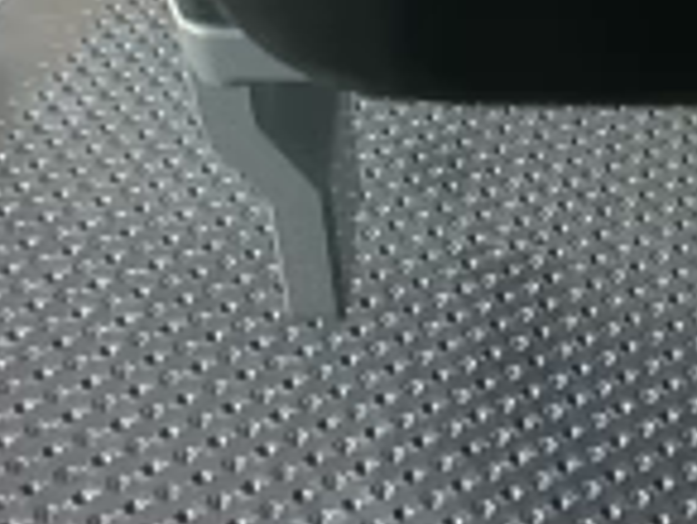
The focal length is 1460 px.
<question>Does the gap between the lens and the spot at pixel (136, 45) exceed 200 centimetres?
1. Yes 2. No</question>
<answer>2</answer>
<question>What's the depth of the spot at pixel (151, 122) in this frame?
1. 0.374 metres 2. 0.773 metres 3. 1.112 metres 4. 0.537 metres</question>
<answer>2</answer>
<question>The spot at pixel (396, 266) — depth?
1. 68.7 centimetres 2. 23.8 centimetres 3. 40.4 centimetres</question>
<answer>1</answer>
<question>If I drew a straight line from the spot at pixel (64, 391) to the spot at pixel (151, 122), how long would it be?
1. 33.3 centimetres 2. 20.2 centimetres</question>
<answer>2</answer>
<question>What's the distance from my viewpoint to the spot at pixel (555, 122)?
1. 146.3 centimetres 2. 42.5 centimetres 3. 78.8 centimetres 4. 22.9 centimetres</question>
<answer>3</answer>
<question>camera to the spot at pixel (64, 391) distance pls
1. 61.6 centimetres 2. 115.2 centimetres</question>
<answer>1</answer>
